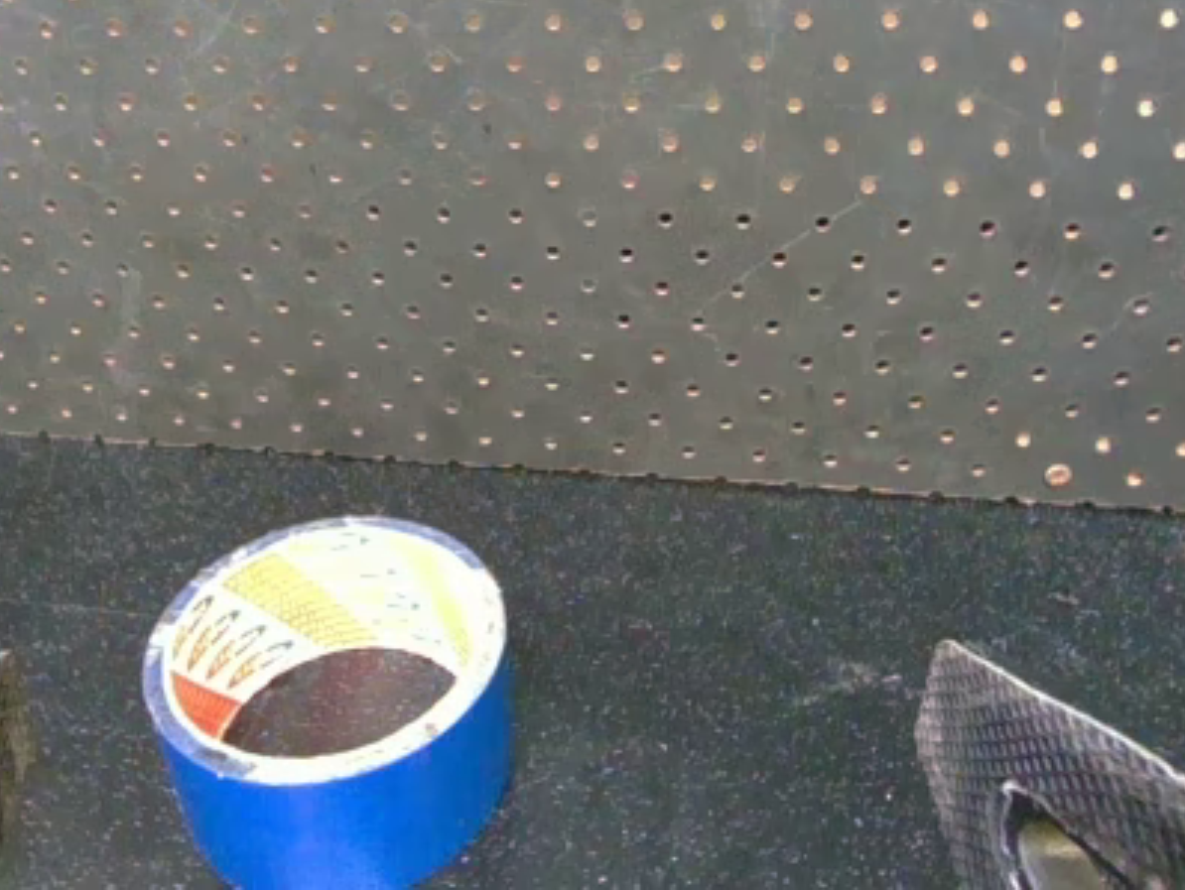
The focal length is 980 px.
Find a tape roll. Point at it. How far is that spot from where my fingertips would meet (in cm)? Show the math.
Where the fingertips would meet: at (476, 663), depth ≈ 9.9 cm
Tape roll: at (323, 665), depth ≈ 30.3 cm
Forward = object depth − fingertip depth = 30.3 − 9.9 = 20.4 cm
Right of the fingertips ≈ -4.7 cm
Down from the fingertips ≈ 6.3 cm
Distance = √(forward² + right² + down²) = √(20.4² + (-4.7)² + 6.3²) = 21.9 cm
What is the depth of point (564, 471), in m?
0.38
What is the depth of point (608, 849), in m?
0.25
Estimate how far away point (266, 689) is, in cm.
29.3
